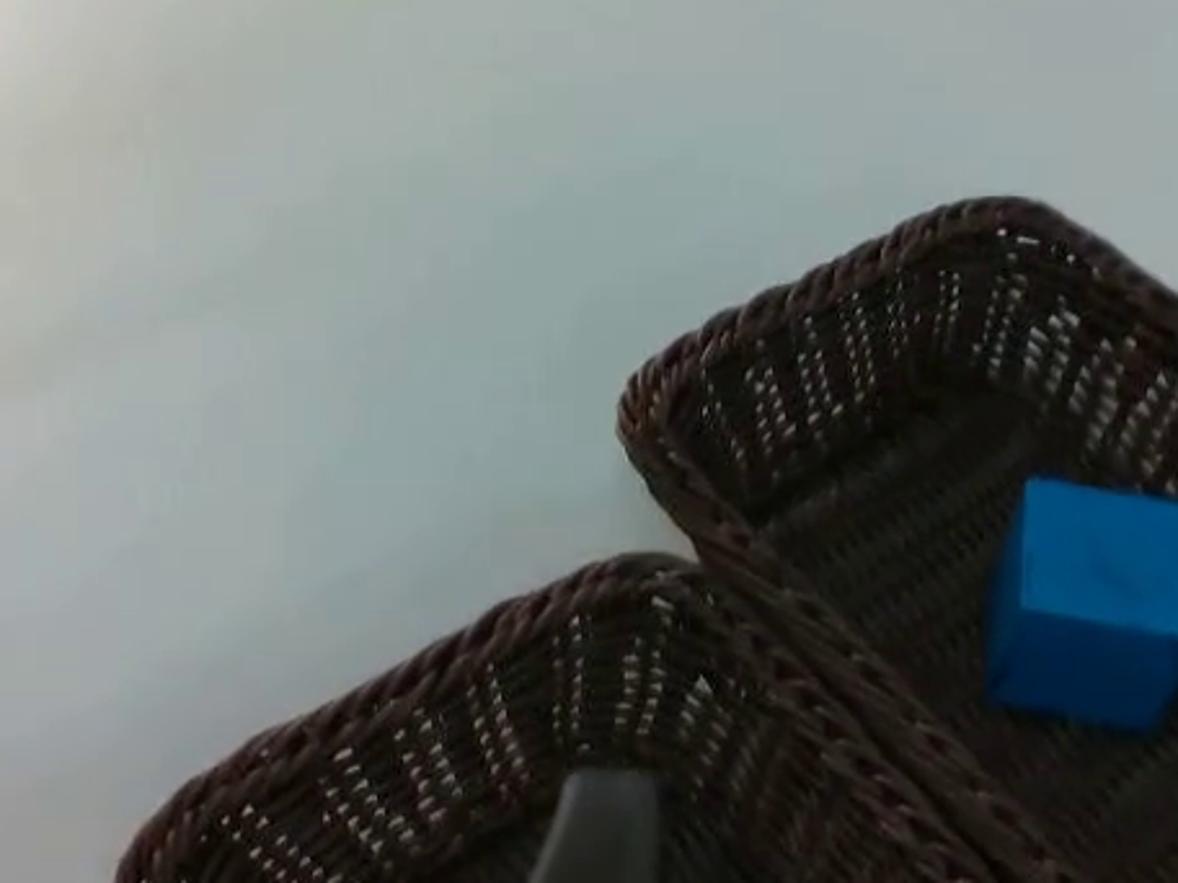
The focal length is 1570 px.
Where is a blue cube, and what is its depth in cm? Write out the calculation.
Location: (1094, 636)
Edges: (1078, 718), (1117, 495)
Size in pixels = √((1117 − 1078)² + (718 − 495)²) = 226 px
True size ≈ 6.8 cm
Distance = focal length × true size ÷ size in pixels = 1570 × 6.8 ÷ 226 = 47.2 cm
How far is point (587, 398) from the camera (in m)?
0.58
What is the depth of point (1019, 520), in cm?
46.9
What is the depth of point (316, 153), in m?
0.66
